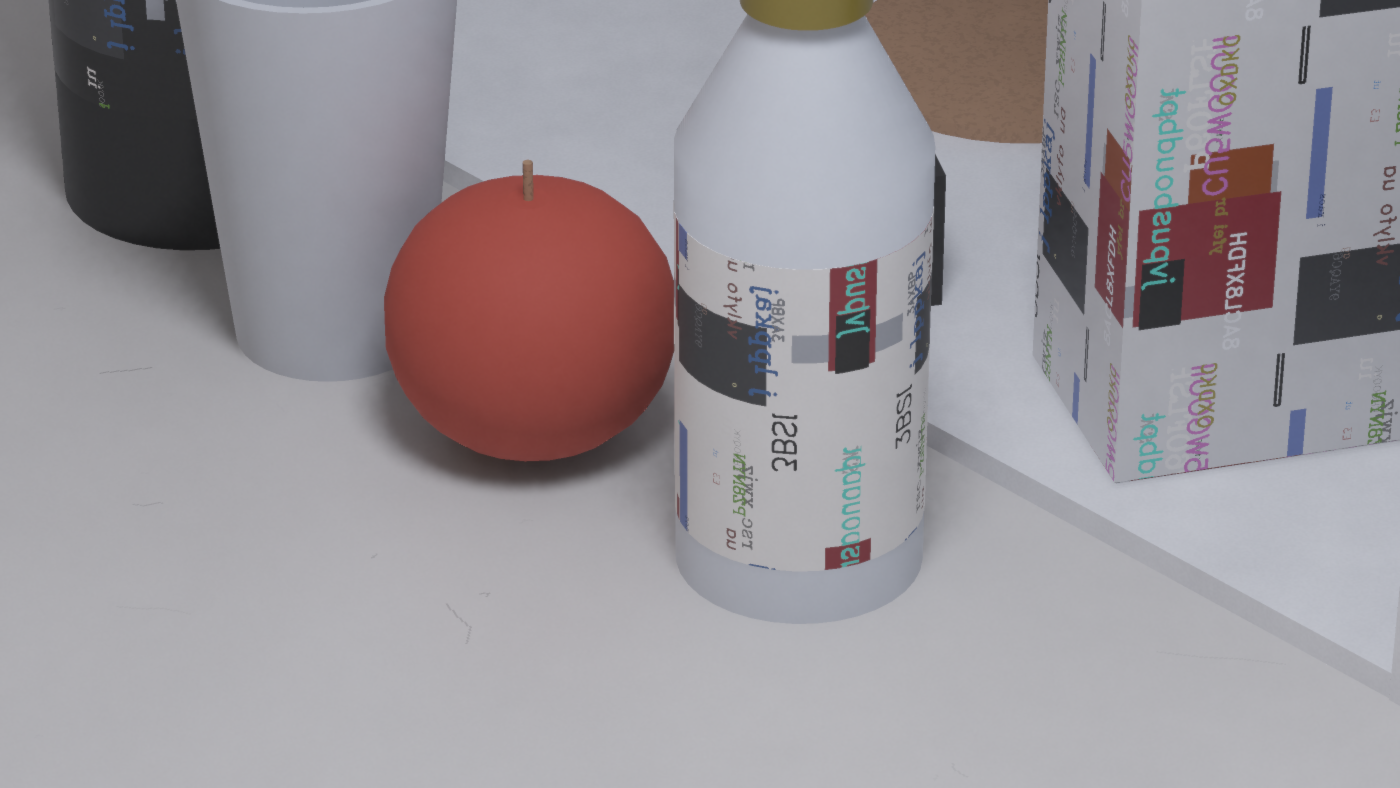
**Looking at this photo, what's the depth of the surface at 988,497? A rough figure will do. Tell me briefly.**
Approximately 113 centimeters.

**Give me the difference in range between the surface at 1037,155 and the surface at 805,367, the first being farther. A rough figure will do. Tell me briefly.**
22 centimeters farther.

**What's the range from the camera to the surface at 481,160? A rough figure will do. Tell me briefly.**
126 centimeters or so.

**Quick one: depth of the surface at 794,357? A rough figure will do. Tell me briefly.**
Around 104 centimeters.

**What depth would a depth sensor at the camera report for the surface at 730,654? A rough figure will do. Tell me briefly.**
The camera is 107 centimeters from the surface at 730,654.

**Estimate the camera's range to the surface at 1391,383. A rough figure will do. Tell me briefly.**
It's roughly 112 centimeters from the lens.

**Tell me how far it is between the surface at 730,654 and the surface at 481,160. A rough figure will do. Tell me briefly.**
It's about 24 centimeters.

